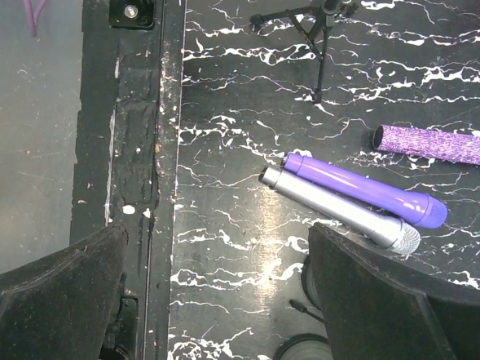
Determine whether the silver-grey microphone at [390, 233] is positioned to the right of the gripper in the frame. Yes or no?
yes
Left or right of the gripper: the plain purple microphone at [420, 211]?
right
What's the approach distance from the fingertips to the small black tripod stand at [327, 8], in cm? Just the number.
35.1
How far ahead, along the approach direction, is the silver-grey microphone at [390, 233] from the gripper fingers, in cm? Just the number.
15.5
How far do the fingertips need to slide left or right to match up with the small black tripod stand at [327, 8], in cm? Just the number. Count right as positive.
13.7
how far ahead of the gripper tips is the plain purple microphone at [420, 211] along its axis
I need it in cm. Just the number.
17.9
